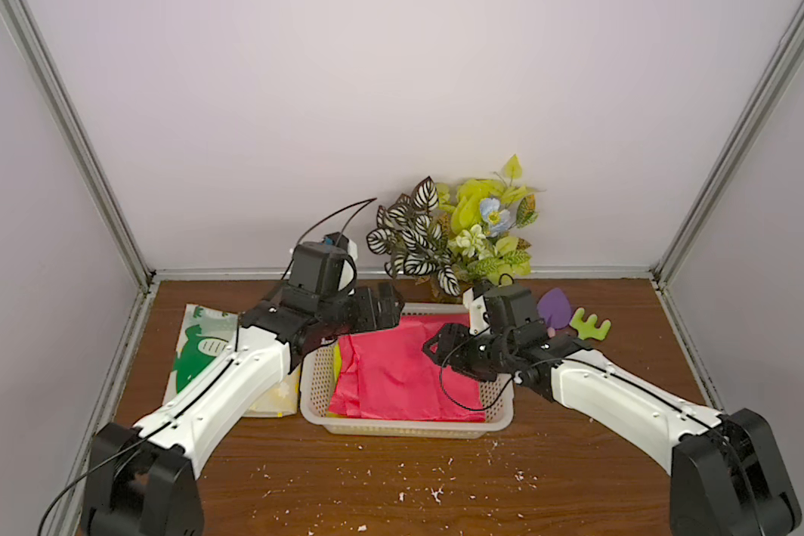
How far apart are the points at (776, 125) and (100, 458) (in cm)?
112.1
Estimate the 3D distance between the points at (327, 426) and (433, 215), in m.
0.411
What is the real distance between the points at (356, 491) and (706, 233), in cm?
88.2
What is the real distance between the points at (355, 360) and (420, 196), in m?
0.317
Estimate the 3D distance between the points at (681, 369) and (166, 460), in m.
1.003
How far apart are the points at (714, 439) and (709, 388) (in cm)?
69.2
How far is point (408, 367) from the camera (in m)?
0.970
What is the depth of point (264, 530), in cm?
87.7
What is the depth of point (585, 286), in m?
1.225
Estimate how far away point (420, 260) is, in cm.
95.7
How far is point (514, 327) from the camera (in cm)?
70.9
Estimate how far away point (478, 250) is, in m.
0.944
